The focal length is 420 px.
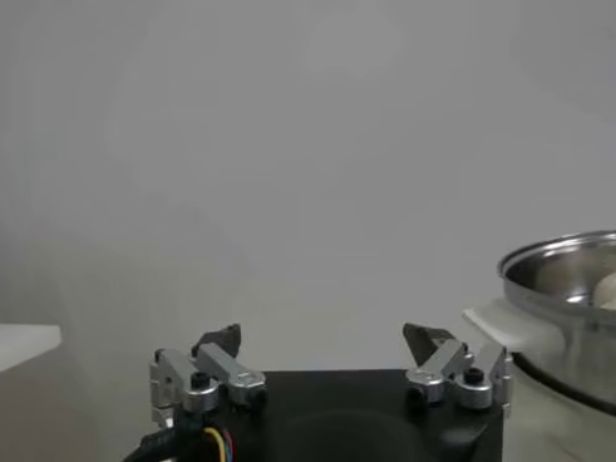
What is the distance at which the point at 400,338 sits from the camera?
688mm

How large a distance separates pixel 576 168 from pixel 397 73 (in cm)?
30.5

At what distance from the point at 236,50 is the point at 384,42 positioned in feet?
0.749

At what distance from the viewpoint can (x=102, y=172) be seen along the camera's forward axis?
0.693 m

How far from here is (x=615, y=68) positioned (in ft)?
1.989

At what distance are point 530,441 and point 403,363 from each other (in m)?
0.325

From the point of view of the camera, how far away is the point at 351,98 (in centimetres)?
64.3

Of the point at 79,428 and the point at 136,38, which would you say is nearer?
the point at 136,38

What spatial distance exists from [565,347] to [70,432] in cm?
84.7

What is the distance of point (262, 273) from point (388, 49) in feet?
1.314

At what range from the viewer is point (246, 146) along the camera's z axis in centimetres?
66.7

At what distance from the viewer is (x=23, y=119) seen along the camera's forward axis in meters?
0.695

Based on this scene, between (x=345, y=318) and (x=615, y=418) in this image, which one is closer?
(x=615, y=418)

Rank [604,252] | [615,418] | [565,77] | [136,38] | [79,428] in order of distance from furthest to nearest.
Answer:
[79,428] → [136,38] → [565,77] → [604,252] → [615,418]

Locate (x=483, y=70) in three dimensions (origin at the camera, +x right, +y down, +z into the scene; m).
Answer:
(0.261, -0.237, 0.622)

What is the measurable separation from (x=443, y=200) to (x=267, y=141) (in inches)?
11.48

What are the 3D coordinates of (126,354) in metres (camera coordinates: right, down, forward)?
(-0.330, 0.223, 0.735)

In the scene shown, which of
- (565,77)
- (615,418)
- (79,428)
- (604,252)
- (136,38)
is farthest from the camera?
(79,428)

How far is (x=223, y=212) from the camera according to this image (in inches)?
26.93

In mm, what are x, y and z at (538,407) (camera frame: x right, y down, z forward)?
(176, 135, 316)

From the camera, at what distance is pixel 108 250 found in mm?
711

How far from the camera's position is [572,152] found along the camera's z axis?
0.626 meters

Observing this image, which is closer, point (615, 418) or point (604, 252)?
point (615, 418)
